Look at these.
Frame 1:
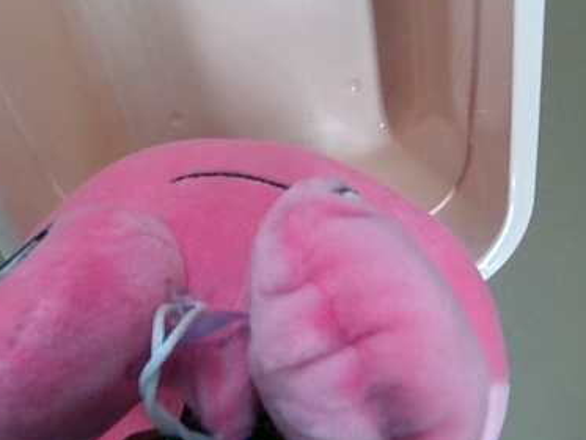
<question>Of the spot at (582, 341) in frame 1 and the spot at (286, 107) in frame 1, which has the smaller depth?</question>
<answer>spot at (286, 107) in frame 1</answer>
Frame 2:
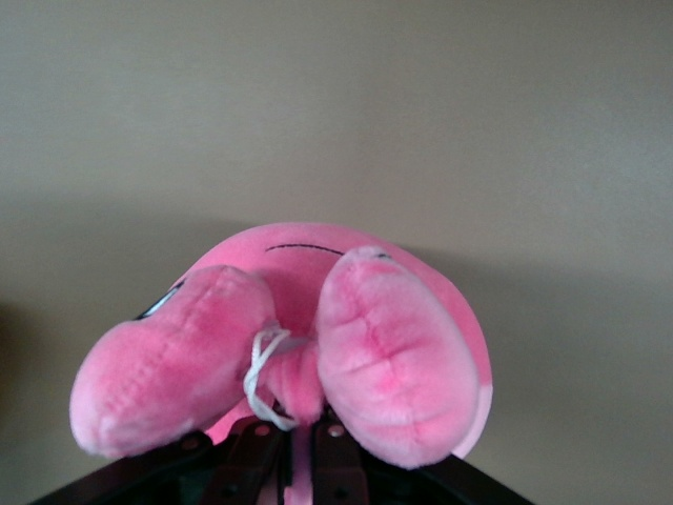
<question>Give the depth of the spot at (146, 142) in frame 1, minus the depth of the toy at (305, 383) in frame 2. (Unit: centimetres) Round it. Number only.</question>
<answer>28</answer>
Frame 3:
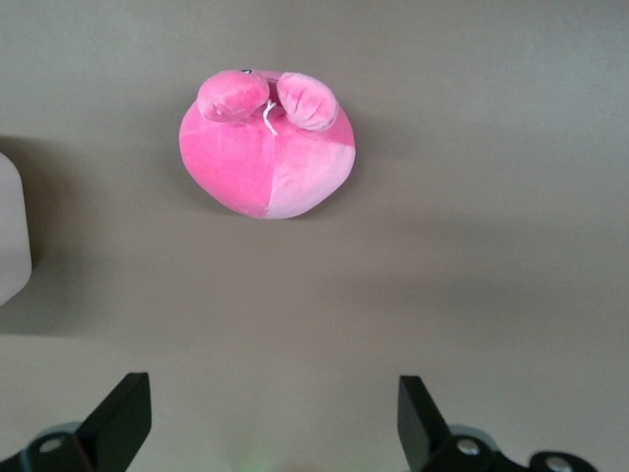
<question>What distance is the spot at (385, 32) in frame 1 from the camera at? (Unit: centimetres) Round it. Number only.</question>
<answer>36</answer>
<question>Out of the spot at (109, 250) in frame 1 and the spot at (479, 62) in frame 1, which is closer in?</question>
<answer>spot at (109, 250) in frame 1</answer>
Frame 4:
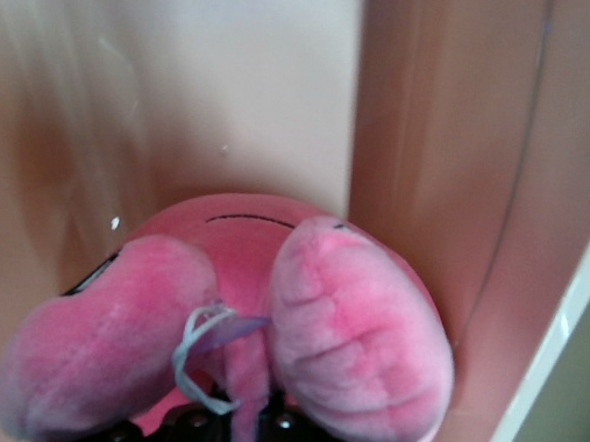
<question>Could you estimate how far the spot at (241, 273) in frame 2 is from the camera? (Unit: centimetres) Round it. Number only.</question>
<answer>12</answer>
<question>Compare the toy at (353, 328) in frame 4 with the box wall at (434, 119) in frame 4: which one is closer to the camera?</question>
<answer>toy</answer>
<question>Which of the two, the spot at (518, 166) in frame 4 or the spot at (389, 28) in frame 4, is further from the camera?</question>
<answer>spot at (389, 28) in frame 4</answer>
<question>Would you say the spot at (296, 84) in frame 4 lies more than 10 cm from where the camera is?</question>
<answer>yep</answer>
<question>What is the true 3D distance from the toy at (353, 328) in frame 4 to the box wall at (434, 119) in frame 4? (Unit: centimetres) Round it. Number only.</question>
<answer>18</answer>
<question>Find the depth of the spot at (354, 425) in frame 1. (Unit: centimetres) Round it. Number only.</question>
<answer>9</answer>
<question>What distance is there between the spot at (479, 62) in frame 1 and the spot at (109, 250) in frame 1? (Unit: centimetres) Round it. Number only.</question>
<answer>22</answer>
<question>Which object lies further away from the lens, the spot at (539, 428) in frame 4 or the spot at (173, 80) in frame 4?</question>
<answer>spot at (539, 428) in frame 4</answer>
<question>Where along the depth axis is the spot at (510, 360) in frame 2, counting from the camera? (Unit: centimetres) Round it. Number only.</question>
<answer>33</answer>
